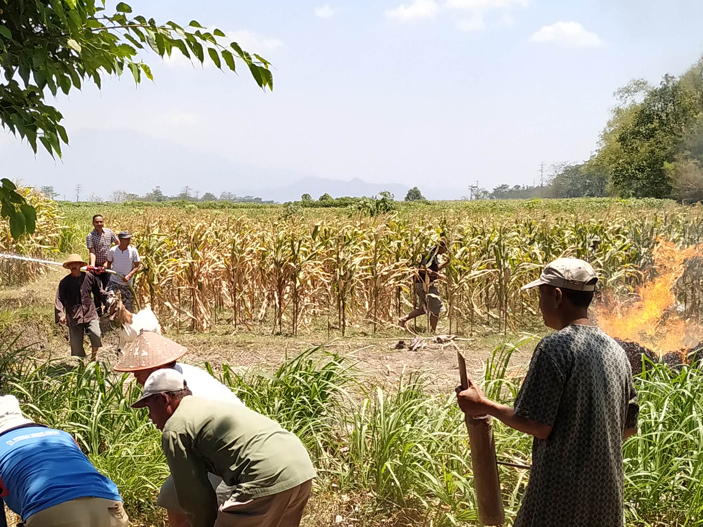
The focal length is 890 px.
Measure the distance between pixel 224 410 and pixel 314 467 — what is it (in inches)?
73.9

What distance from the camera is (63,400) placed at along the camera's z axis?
679 centimetres

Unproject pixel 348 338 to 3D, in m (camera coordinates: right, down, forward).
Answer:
(-0.07, 1.22, 14.56)

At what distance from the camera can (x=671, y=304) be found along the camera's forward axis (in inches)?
530

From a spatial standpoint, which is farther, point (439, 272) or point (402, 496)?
point (439, 272)

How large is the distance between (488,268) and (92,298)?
285 inches

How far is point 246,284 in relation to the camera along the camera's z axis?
49.2 feet

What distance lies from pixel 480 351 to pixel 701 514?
7946 millimetres

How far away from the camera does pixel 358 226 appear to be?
58.4ft

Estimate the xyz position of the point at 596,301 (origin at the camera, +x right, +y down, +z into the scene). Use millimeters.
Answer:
(3760, 611, 14614)

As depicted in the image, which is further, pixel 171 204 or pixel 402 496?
pixel 171 204

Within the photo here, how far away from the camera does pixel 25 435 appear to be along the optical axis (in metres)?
3.63

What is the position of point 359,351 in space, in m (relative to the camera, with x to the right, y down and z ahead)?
(0.10, 1.28, 12.97)

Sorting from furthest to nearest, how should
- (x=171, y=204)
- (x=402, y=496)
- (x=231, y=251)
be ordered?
(x=171, y=204)
(x=231, y=251)
(x=402, y=496)

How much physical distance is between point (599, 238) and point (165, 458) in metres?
12.7

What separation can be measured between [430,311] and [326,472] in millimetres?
8282

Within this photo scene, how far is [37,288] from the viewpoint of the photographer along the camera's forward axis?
18038mm

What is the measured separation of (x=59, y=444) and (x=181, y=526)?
136 cm

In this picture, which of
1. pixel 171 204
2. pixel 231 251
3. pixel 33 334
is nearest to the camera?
pixel 33 334

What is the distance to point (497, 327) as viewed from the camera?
51.5 feet

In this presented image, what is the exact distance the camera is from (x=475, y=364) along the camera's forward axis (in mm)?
12067

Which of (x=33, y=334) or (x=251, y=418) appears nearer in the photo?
(x=251, y=418)

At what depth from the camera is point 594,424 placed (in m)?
3.55
